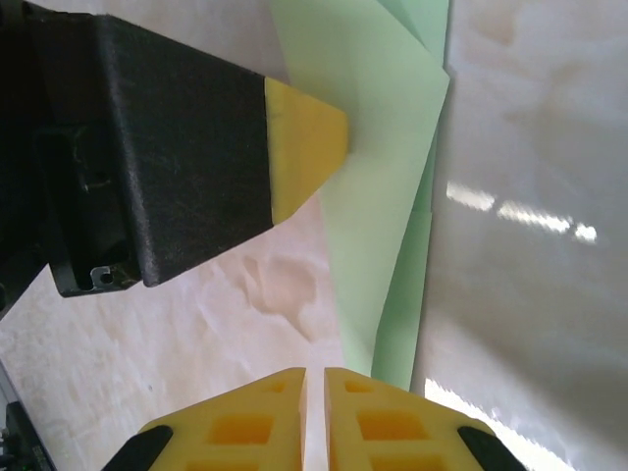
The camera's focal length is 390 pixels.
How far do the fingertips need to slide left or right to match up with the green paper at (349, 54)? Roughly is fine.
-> 1 centimetre to the right
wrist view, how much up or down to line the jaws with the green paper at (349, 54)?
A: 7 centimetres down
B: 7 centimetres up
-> B
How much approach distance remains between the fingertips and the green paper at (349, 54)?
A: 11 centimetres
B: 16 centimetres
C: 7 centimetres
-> C
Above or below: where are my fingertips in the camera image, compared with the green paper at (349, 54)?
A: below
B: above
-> A
